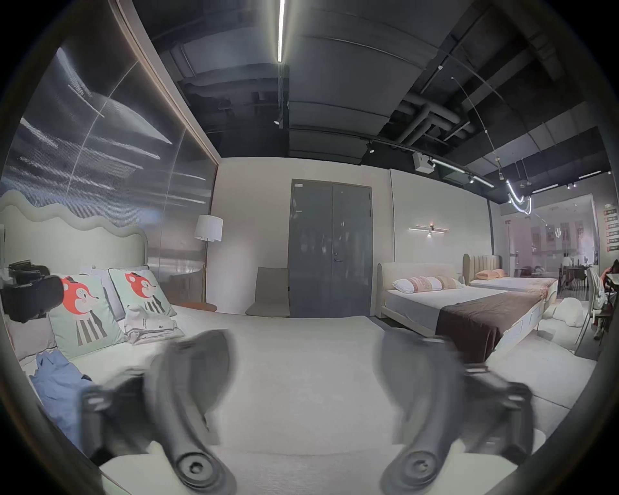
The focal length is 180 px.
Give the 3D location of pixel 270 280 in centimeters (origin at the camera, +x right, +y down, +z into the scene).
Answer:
(-45.4, 37.5, 210.1)

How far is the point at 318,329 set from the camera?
109.7cm

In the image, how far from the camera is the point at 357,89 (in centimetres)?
145.8

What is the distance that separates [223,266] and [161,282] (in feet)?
4.076

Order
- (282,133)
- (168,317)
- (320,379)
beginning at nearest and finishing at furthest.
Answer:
(320,379), (168,317), (282,133)

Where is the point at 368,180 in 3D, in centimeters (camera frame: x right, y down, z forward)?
(108.0, -126.3, 313.8)

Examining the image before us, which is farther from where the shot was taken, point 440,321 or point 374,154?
point 374,154

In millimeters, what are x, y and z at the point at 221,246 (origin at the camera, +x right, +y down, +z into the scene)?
(-1445, -41, 2795)

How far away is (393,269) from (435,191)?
6.928ft

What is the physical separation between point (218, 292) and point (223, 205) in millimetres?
1459

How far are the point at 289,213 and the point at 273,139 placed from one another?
151.9 centimetres

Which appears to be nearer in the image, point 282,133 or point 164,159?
point 164,159

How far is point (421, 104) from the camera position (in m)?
2.032

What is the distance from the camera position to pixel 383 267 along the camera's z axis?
2.889 m

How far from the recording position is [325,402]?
0.431m

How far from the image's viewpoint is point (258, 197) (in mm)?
2922

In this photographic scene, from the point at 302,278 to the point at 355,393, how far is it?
2464 mm

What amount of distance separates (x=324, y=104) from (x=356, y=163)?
1.500 m

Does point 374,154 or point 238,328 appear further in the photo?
point 374,154

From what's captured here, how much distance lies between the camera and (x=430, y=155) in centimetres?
238.0

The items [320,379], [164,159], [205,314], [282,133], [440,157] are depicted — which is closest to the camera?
[320,379]

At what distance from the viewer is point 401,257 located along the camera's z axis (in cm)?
307.9

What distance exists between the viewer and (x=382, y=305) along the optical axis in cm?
275.7
